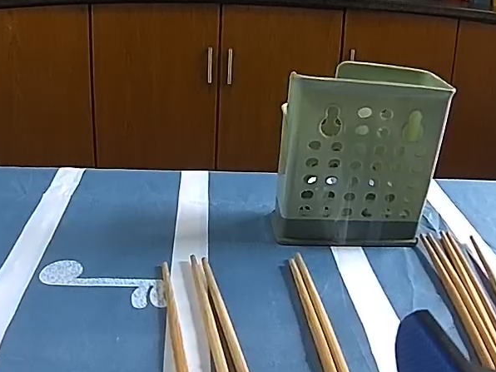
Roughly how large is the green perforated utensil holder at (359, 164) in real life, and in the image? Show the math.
Actual size ≈ 15.7 cm
Edges: (355, 245), (372, 63)
Size in pixels = √((372 - 355)² + (245 - 63)²) = 183 px
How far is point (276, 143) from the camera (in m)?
1.618
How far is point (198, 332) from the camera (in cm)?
32.2
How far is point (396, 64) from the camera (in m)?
1.516
